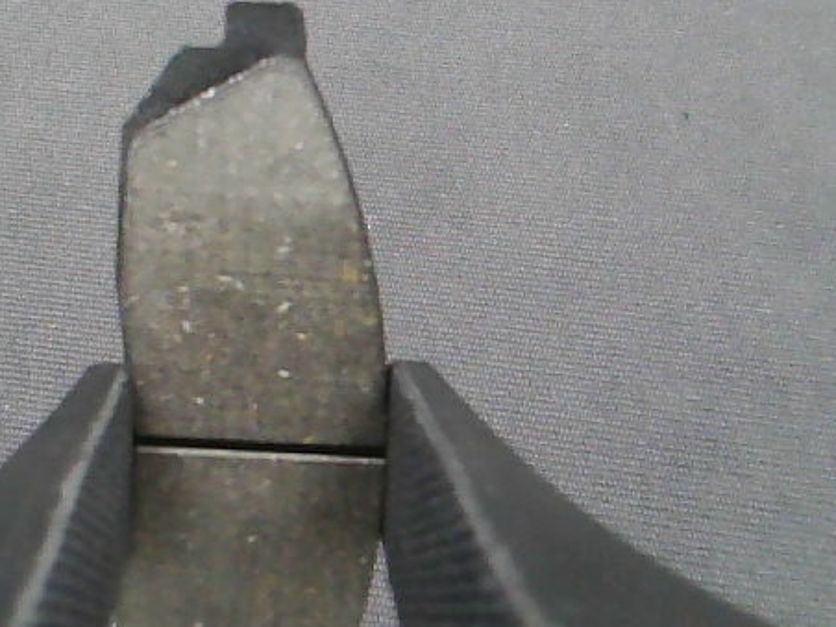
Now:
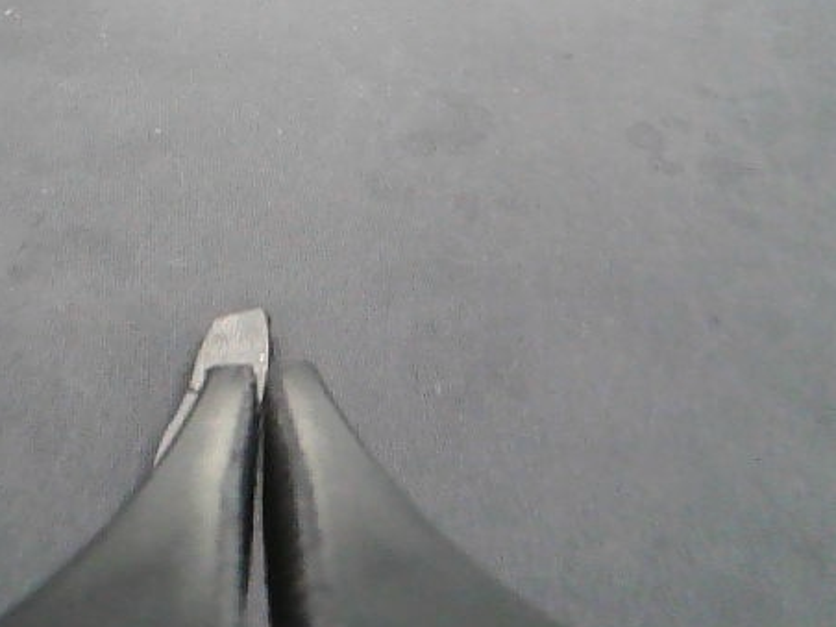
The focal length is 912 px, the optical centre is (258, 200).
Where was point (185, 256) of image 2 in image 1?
[74, 75]
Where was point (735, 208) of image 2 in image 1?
out of view
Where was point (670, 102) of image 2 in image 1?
out of view
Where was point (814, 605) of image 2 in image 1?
[772, 444]
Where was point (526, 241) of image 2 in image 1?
[473, 29]
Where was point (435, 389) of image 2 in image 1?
[368, 224]
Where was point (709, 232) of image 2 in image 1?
[685, 2]
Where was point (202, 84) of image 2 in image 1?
out of view
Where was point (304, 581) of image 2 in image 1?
on the gripper
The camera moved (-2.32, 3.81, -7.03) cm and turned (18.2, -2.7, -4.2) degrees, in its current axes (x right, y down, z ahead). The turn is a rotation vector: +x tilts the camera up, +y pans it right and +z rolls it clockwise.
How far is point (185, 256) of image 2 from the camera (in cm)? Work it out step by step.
Same point in image 1: (74, 75)
Lens distortion: small
Without the rotation = (74, 75) rotated by (-18.2, 2.7, 4.2) degrees = (117, 355)
Parallax in y = 355 − 256 = 99 px
Pixels from centre = 355 − 200 = 155 px
Depth = (focal length × move down − pixels from centre × move ahead) ÷ parallax = (912 × 3.81 − 155 × (-7.03)) ÷ 99 = (3474.72 − (-1089.65)) ÷ 99 = 4564.37 ÷ 99 = 46.1 cm
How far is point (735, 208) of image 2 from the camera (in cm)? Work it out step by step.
Same point in image 1: out of view, so can't triangulate
Depth by eye ≈ 46.0 cm
